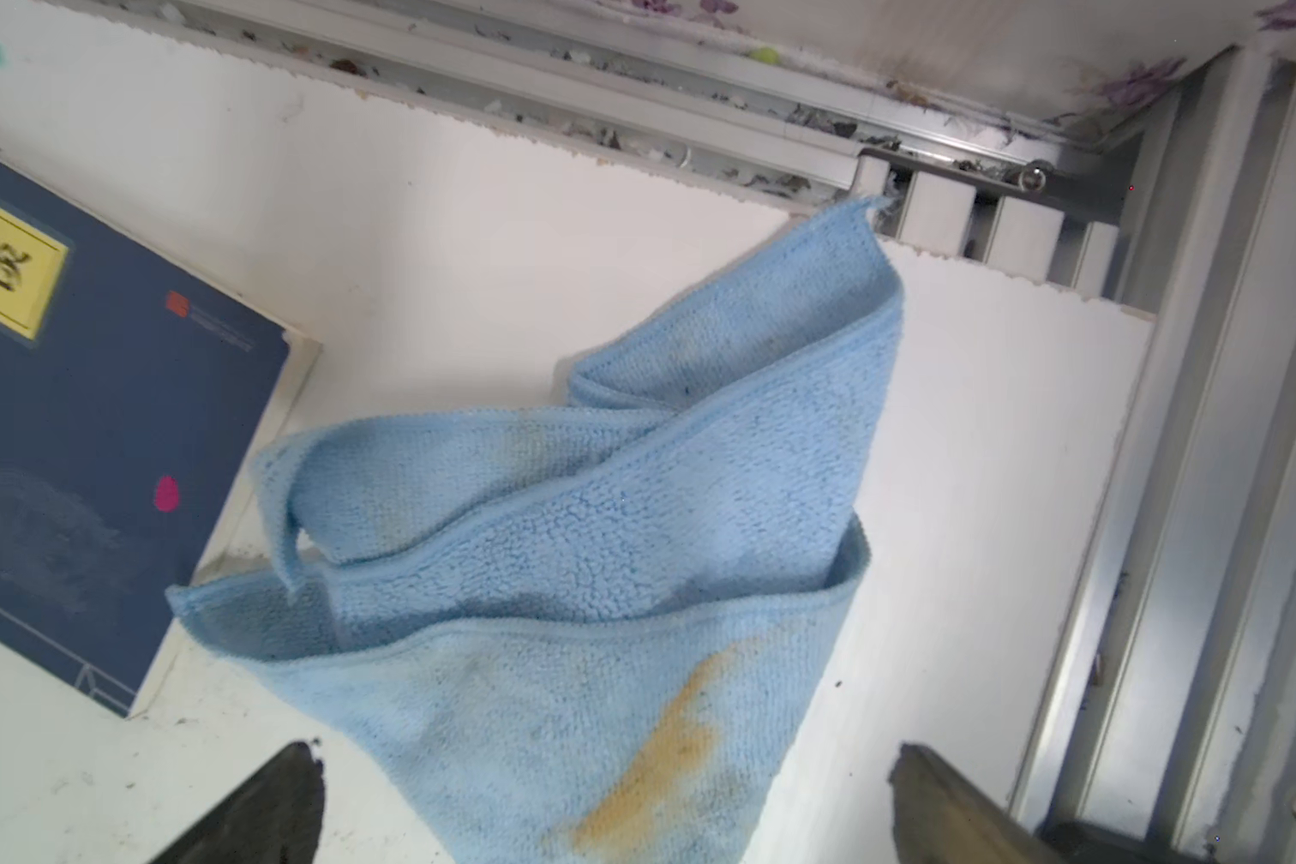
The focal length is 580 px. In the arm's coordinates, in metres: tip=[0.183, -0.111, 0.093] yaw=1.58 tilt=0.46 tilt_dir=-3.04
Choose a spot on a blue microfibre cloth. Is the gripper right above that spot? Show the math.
Blue microfibre cloth: pixel (558, 616)
Going straight down, the gripper lands at: (604, 651)
Gap right in the picture ≈ -0.012 m
Gap up in the picture ≈ 0.008 m
Picture right, in the arm's axes = (cos(yaw), sin(yaw)) = (cos(1.58), sin(1.58)) = (-0.009, 1.000)
Picture up, in the arm's axes = (-sin(yaw), cos(yaw)) = (-1.000, -0.009)
Move = gap right * picture right + gap up * picture up = -0.012 * (-0.009, 1.000) + 0.008 * (-1.000, -0.009) = (-0.008, -0.012) m
Target = tip + move = (0.183, -0.111) + (-0.008, -0.012) = (0.175, -0.123) m
Distance to move = sqrt((-0.008)^2 + (-0.012)^2) = 0.014 m
Lined up (within 0.02 m)? 0.014 < 0.02, so yes
